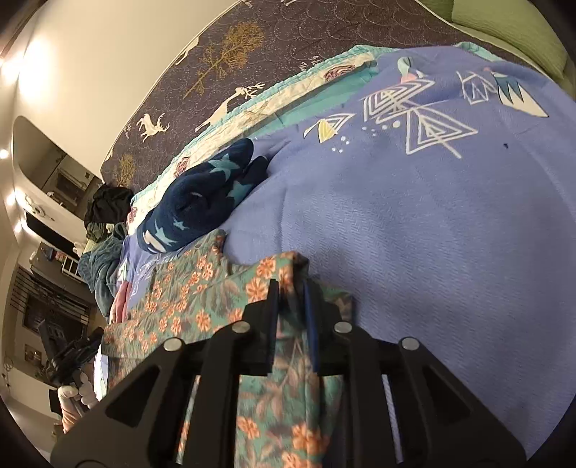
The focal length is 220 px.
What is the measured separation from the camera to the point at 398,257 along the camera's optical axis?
0.423 feet

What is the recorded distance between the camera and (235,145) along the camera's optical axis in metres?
0.372

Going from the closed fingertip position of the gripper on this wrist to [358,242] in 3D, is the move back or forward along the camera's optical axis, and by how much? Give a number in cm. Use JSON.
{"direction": "forward", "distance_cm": 2.2}

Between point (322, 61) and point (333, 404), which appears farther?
point (322, 61)

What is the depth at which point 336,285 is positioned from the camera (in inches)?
5.61

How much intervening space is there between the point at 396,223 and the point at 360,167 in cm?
7.0

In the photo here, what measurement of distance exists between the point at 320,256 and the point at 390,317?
0.069m

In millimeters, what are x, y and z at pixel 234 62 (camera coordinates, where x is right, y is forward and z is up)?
(-211, 670, 649)

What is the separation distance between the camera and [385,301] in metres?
0.120

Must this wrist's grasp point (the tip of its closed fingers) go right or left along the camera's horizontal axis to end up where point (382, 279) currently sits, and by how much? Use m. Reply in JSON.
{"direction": "right", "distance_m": 0.058}

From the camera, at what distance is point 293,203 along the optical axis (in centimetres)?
21.5

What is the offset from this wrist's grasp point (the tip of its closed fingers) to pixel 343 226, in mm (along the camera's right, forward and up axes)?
(41, 37, 38)

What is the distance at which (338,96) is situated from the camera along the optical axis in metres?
0.421

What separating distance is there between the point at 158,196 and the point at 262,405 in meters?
0.828

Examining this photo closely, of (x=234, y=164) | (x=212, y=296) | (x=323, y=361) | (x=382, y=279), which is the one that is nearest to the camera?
(x=323, y=361)

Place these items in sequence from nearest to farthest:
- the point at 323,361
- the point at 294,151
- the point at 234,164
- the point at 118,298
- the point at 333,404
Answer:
the point at 323,361
the point at 333,404
the point at 294,151
the point at 234,164
the point at 118,298

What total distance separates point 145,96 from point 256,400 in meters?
1.342

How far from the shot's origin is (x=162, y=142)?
0.891 meters

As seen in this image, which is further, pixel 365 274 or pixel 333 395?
pixel 365 274

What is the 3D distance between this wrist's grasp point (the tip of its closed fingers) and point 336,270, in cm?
3.9

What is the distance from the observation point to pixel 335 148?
222mm

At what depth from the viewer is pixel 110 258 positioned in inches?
30.24

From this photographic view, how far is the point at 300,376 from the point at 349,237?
4.01 inches

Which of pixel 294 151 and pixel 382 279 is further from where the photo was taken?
pixel 294 151

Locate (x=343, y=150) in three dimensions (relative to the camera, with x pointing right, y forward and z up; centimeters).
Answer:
(5.6, 21.2, 7.9)

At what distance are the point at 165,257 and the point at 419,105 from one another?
0.507m

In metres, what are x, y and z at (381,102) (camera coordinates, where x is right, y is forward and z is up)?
(0.108, 0.211, 0.146)
